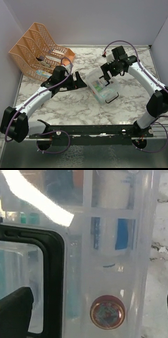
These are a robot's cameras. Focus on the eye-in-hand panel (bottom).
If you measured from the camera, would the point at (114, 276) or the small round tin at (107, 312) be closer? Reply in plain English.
The nearer to the camera, of the point at (114, 276) and the small round tin at (107, 312), is the small round tin at (107, 312).
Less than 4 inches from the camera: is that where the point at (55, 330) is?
no
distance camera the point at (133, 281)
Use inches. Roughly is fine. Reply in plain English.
The range from the camera to the point at (133, 281) is 12 inches.
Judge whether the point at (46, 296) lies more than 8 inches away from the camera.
no
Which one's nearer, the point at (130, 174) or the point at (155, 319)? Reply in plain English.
Between the point at (155, 319) and the point at (130, 174), the nearer to the camera turns out to be the point at (130, 174).
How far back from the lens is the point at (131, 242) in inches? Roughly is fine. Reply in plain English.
Along the camera's viewing axis, the point at (131, 242) is 11 inches out.
